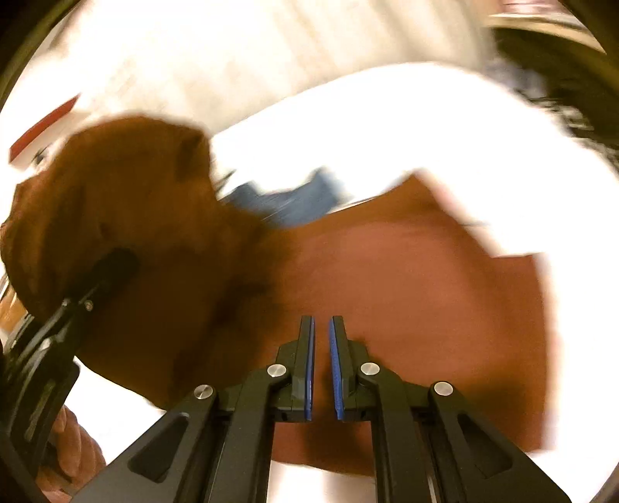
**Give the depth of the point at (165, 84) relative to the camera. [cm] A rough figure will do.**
~111 centimeters.

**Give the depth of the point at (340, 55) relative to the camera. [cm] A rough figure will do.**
~97 centimeters.

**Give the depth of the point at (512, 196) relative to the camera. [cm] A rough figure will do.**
~22 centimeters.

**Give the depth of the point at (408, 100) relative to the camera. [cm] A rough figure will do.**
~47 centimeters.

